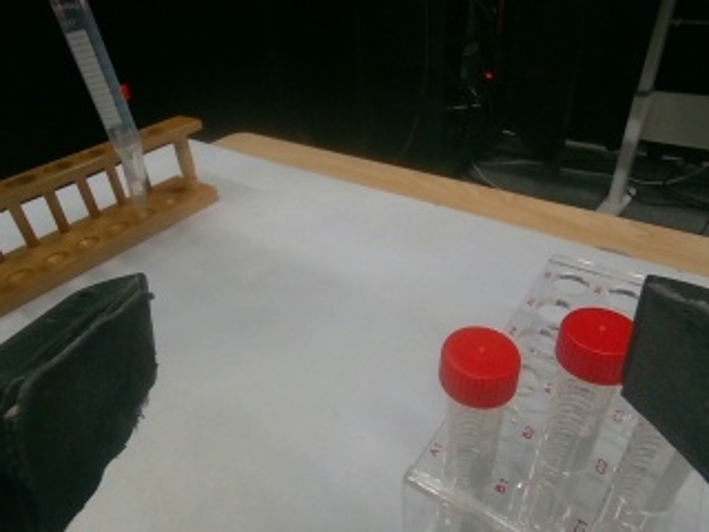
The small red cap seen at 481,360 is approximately 0.8 inches in width.
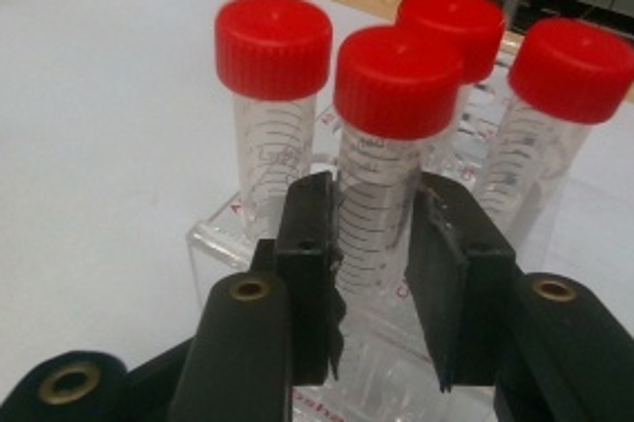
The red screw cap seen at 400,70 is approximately 0.6 inches in width.
